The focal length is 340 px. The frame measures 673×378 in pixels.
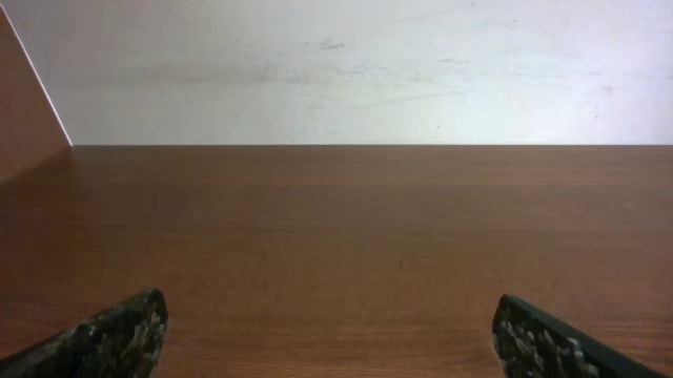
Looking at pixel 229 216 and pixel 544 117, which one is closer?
pixel 229 216

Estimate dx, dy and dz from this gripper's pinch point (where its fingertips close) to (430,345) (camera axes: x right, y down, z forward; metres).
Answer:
(0.076, 0.092, 0.178)

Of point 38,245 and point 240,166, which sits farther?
point 240,166

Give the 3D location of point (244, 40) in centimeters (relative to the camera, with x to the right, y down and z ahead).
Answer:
(-14.9, -24.1, 54.8)

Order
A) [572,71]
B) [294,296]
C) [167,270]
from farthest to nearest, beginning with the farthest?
1. [572,71]
2. [167,270]
3. [294,296]

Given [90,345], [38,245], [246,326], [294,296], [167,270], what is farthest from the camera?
[38,245]

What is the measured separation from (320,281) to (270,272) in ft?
0.175

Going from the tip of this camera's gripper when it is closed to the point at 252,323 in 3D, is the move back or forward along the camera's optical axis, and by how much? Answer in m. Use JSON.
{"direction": "forward", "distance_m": 0.200}

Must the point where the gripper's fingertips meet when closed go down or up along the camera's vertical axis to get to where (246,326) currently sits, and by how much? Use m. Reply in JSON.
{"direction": "down", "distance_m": 0.084}

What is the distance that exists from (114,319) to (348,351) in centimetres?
22.9

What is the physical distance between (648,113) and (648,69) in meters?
0.078

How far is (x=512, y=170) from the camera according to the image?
0.526 m

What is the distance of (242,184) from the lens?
510 mm

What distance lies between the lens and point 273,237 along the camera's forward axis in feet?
1.305

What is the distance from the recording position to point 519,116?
1.922ft

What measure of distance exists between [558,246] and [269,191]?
0.365m

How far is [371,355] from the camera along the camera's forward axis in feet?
0.876

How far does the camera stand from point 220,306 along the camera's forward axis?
0.313 metres

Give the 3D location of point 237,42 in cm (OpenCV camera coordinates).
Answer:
(-16.2, -23.9, 55.0)

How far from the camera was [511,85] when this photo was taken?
22.08 inches

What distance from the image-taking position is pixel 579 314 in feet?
0.966

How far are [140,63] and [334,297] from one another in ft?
1.726

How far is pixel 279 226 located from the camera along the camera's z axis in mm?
418

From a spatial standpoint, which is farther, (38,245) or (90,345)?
(38,245)

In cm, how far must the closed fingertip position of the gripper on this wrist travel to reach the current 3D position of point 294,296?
23.9

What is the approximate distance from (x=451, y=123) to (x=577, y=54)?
0.700 feet

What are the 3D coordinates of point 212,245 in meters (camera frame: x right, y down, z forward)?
(-0.142, 0.063, 0.389)
